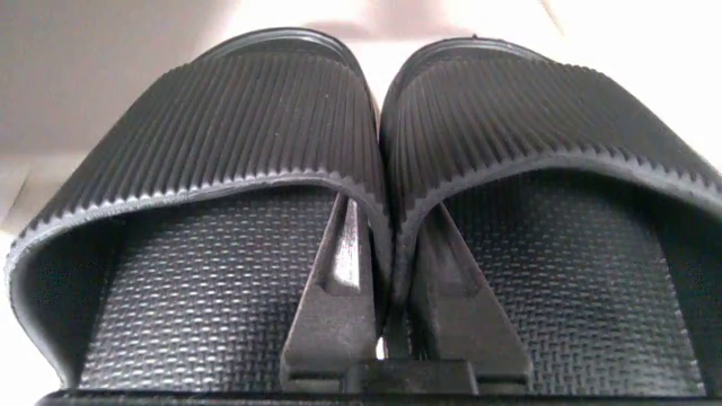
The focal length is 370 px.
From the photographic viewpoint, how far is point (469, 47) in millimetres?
174

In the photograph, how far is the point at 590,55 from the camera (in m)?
0.229

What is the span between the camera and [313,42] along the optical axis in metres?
0.175

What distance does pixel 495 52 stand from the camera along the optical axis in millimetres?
174

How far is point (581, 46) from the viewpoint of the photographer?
0.775 feet

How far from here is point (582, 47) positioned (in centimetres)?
23.5

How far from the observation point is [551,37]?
25.0cm
